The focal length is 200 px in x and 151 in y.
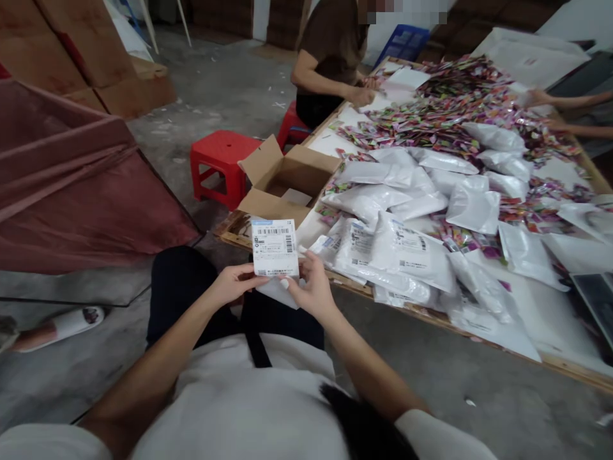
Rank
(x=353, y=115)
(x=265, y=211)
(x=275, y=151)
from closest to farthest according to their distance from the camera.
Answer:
(x=265, y=211) → (x=275, y=151) → (x=353, y=115)

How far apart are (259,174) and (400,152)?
0.562m

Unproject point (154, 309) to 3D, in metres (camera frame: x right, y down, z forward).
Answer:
(-0.356, 0.247, 0.415)

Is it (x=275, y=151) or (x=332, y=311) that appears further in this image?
(x=275, y=151)

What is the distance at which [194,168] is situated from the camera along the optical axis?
917 millimetres

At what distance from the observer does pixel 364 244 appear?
0.455 meters

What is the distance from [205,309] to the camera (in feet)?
0.932

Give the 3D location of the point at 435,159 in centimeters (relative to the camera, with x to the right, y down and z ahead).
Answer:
(40.3, -30.1, 73.0)

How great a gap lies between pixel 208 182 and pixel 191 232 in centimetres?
61.8

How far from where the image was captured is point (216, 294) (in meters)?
0.297

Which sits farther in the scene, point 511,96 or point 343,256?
point 511,96

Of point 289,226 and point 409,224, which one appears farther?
point 409,224

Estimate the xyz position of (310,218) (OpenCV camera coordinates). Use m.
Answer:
(0.007, -0.042, 0.565)

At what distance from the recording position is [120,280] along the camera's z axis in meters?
0.854

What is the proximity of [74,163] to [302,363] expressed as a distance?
0.676 metres

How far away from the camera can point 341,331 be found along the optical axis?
0.303m

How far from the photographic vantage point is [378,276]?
0.445 metres

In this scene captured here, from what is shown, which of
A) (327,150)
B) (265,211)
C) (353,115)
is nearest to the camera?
(265,211)

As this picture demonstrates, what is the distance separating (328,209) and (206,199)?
33.93 inches

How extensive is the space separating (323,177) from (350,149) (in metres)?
0.416

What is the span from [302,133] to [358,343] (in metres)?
1.357

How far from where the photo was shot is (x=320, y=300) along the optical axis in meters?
0.311

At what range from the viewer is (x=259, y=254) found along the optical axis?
1.109 ft
